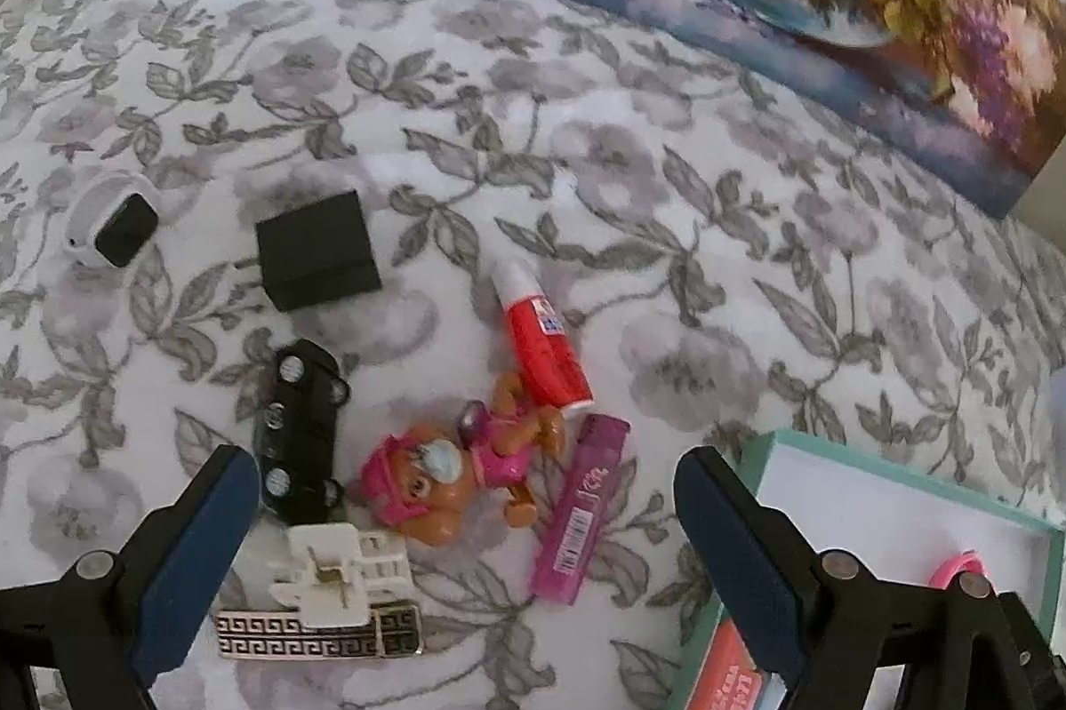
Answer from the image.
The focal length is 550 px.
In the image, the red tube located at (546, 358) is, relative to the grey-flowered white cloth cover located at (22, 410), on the right.
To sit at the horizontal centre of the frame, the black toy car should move right.
